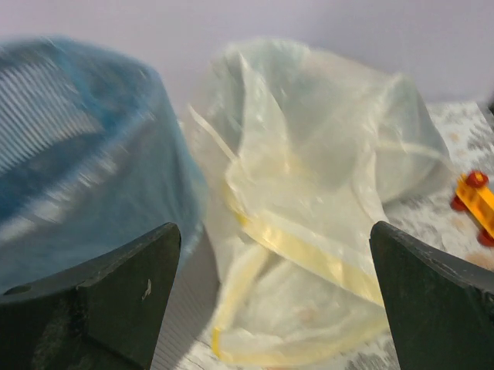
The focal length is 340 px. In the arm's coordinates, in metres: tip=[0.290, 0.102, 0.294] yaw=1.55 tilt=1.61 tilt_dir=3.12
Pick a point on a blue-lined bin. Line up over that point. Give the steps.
Blue-lined bin: at (46, 169)
Where the gripper would land: below the picture
Gap right in the picture ≈ -0.295 m
Gap up in the picture ≈ 0.196 m
Picture right, in the arm's axes = (cos(yaw), sin(yaw)) = (cos(1.55), sin(1.55)) = (0.021, 1.000)
Picture up, in the arm's axes = (-sin(yaw), cos(yaw)) = (-1.000, 0.021)
Move = gap right × picture right + gap up × picture up = -0.295 × (0.021, 1.000) + 0.196 × (-1.000, 0.021) = (-0.202, -0.291) m
New position = tip + move = (0.290, 0.102) + (-0.202, -0.291) = (0.088, -0.189) m
Distance to move = √((-0.202)² + (-0.291)²) = 0.354 m
Lined up before moving (within 0.02 m)? 0.354 ≥ 0.02, so no
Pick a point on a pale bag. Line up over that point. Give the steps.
Pale bag: at (316, 177)
Where the gripper would land: below the picture
Gap right in the picture ≈ 0.028 m
Gap up in the picture ≈ 0.230 m
Picture right, in the arm's axes = (cos(yaw), sin(yaw)) = (cos(1.55), sin(1.55)) = (0.021, 1.000)
Picture up, in the arm's axes = (-sin(yaw), cos(yaw)) = (-1.000, 0.021)
Move = gap right × picture right + gap up × picture up = 0.028 × (0.021, 1.000) + 0.230 × (-1.000, 0.021) = (-0.229, 0.033) m
New position = tip + move = (0.290, 0.102) + (-0.229, 0.033) = (0.061, 0.135) m
Distance to move = √((-0.229)² + 0.033²) = 0.231 m
Lined up before moving (within 0.02 m)? 0.231 ≥ 0.02, so no
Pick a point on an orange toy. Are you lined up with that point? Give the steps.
Orange toy: at (490, 208)
Where the gripper would land: below the picture
Gap right in the picture ≈ 0.252 m
Gap up in the picture ≈ 0.187 m
Picture right, in the arm's axes = (cos(yaw), sin(yaw)) = (cos(1.55), sin(1.55)) = (0.021, 1.000)
Picture up, in the arm's axes = (-sin(yaw), cos(yaw)) = (-1.000, 0.021)
Move = gap right × picture right + gap up × picture up = 0.252 × (0.021, 1.000) + 0.187 × (-1.000, 0.021) = (-0.182, 0.256) m
New position = tip + move = (0.290, 0.102) + (-0.182, 0.256) = (0.108, 0.358) m
Distance to move = √((-0.182)² + 0.256²) = 0.314 m
Lined up (within 0.02 m)? 0.314 ≥ 0.02, so no
